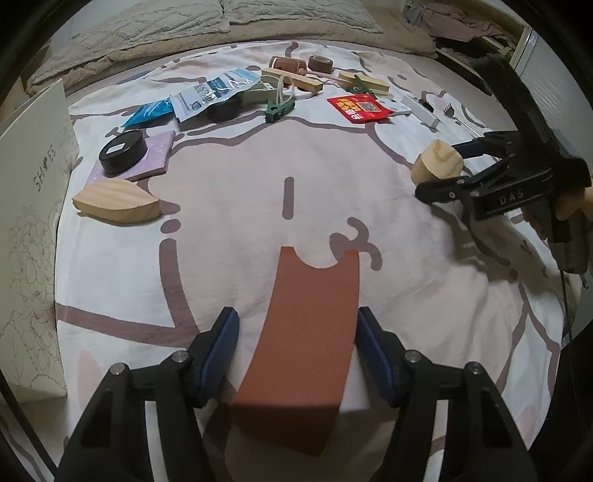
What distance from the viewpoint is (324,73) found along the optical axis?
293 millimetres

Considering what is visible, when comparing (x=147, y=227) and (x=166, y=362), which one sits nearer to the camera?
(x=166, y=362)

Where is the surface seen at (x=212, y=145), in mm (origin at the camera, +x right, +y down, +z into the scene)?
(-71, -94, 173)

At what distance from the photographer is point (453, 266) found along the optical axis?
0.138 metres

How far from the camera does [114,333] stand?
0.092 meters

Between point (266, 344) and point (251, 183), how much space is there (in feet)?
0.351

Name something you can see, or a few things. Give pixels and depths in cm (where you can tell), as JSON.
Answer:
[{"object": "leaf-shaped wooden block", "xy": [115, 202], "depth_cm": 12.0}, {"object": "black puck", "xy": [122, 150], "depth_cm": 13.8}, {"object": "white shoe box", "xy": [30, 237]}]

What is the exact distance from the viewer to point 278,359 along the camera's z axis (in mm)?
101

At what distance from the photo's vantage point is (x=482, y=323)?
11.7 centimetres

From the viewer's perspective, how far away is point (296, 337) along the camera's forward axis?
0.107 meters

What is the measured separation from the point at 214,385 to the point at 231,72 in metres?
0.289

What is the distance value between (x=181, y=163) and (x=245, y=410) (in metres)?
0.180

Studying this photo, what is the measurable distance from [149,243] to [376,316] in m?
0.144

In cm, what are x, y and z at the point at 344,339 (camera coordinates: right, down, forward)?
(2.5, 4.3, 10.7)

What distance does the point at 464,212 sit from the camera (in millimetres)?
169

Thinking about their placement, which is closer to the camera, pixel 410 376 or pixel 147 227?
pixel 410 376

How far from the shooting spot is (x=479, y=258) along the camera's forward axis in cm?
14.6

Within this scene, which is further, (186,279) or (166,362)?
(186,279)
